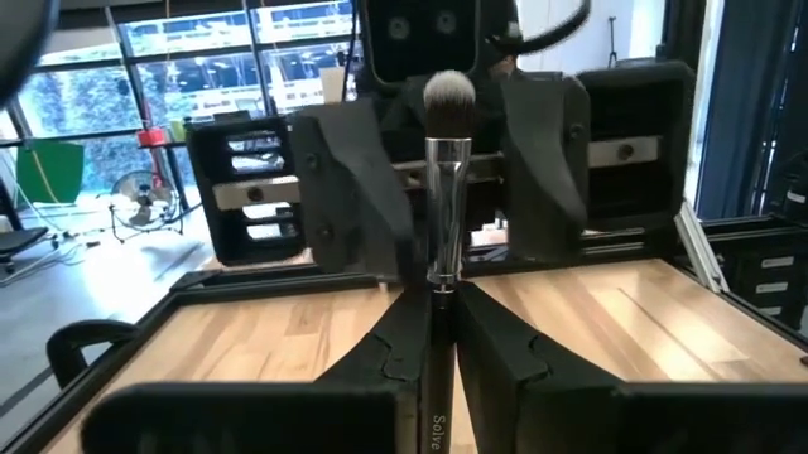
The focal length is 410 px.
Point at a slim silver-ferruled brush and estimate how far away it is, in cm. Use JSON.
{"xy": [450, 95], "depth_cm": 8.9}
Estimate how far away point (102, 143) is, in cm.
377.5
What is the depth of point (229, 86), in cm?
378.2
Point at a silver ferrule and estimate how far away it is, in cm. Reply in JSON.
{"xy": [447, 150], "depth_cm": 9.3}
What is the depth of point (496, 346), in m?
0.071
